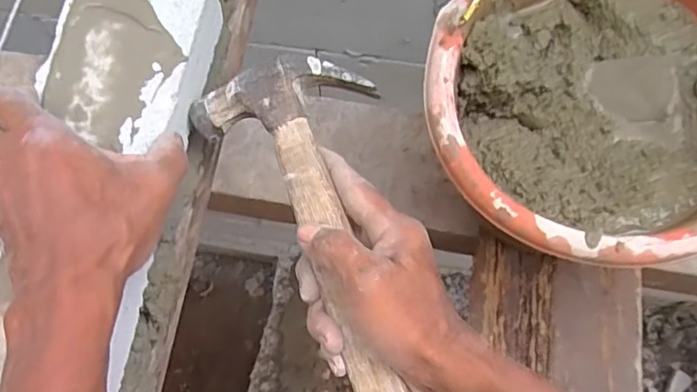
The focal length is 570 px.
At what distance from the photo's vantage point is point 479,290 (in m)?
0.59

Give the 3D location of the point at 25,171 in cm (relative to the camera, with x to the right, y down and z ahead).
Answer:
(-17.1, -1.3, 29.6)

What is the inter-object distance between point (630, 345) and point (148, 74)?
19.86 inches

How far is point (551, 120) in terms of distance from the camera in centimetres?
51.7

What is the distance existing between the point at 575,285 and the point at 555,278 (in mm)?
20

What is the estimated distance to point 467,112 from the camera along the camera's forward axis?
1.737 ft

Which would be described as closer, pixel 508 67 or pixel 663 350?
pixel 508 67

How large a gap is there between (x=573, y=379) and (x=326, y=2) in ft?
2.44

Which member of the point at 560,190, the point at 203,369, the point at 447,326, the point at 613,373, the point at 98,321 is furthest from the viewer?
the point at 203,369

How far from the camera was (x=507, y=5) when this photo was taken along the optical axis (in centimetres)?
52.5

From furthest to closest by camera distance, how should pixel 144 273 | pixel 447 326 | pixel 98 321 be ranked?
1. pixel 144 273
2. pixel 447 326
3. pixel 98 321

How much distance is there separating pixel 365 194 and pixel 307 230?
45 mm

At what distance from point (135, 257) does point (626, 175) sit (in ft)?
1.27

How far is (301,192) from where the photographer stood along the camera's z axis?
1.259ft

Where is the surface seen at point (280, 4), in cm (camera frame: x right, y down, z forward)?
(-12.4, -34.2, 104.5)

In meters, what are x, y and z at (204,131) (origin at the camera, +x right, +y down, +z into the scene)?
(-0.104, -0.046, 0.413)

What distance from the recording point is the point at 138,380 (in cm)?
37.3

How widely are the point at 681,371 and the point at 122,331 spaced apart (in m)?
2.36

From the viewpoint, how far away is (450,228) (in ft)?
2.11

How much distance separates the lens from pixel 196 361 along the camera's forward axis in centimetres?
242.4

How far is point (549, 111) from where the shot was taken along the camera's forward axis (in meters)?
0.52

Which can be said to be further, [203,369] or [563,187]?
[203,369]
